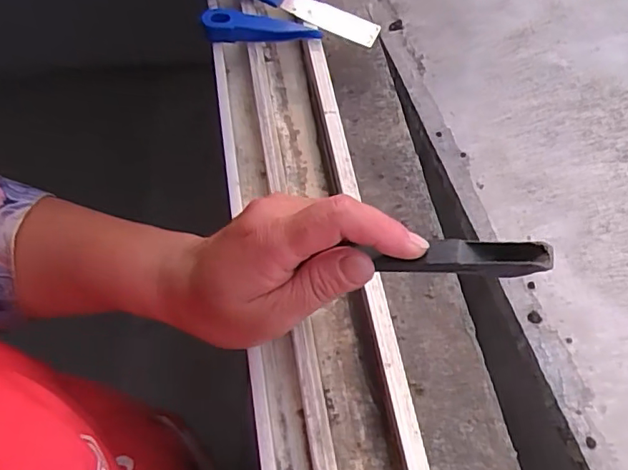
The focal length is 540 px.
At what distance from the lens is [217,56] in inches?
15.53

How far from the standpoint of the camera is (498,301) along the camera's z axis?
7.436 feet

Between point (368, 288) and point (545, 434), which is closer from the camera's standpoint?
point (368, 288)

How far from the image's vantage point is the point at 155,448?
0.445 metres

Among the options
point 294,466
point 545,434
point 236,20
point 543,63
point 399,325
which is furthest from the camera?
point 543,63

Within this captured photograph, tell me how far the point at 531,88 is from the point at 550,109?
0.137 metres

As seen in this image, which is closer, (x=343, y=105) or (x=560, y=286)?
(x=343, y=105)

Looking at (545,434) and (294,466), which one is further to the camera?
(545,434)

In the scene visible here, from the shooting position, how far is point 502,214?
7.910ft

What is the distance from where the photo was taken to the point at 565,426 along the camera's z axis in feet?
6.663

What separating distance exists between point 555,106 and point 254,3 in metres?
2.431

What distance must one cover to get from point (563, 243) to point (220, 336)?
7.567ft

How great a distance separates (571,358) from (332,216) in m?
2.211

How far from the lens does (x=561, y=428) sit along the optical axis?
2042mm

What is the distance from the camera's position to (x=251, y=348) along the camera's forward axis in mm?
275

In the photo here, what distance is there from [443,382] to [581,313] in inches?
84.29

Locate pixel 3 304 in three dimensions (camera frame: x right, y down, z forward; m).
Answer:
(-0.184, 0.041, 0.324)

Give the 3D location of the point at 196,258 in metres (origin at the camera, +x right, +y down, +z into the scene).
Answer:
(-0.059, 0.012, 0.271)

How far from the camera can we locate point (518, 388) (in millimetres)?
2214

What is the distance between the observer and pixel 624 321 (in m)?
2.151

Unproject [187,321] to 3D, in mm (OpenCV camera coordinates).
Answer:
(-63, 43, 272)

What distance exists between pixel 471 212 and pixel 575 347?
699mm

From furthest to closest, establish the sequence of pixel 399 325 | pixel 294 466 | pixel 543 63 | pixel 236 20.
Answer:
pixel 543 63
pixel 236 20
pixel 399 325
pixel 294 466
